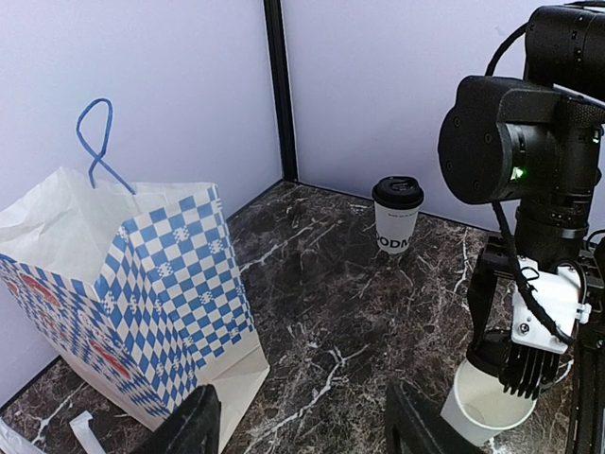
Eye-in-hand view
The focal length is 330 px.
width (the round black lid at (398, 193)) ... 8 cm
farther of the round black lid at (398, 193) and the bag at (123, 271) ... the round black lid
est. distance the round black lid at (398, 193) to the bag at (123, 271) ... 43 cm
